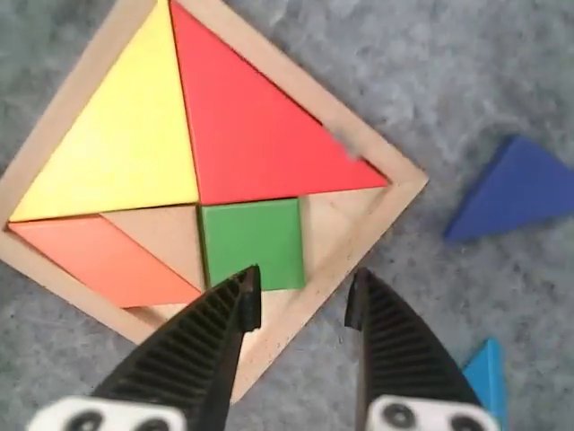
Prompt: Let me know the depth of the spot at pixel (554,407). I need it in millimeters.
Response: 191 millimeters or so.

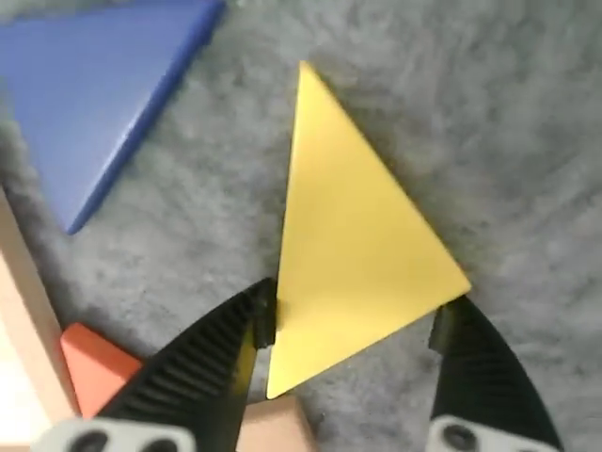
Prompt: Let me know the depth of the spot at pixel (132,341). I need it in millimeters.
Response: 134 millimeters or so.

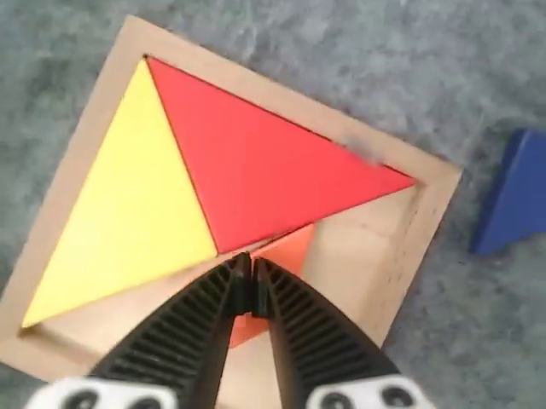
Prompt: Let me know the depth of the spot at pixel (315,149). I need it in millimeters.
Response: 132 millimeters or so.

